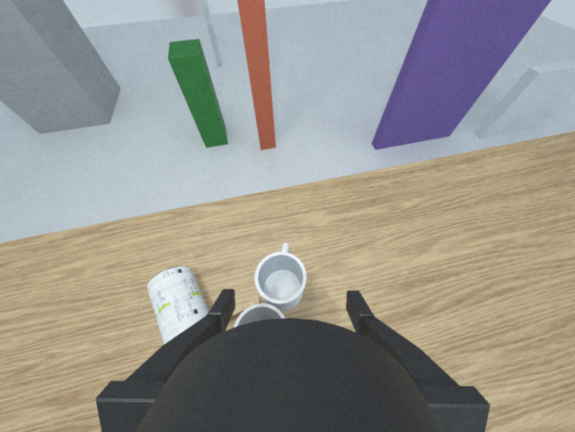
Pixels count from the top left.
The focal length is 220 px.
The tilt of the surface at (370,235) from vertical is 90 deg.
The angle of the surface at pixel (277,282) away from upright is 90 deg.
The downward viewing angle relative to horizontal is 59 deg.
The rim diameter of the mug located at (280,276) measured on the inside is 2.5 inches.
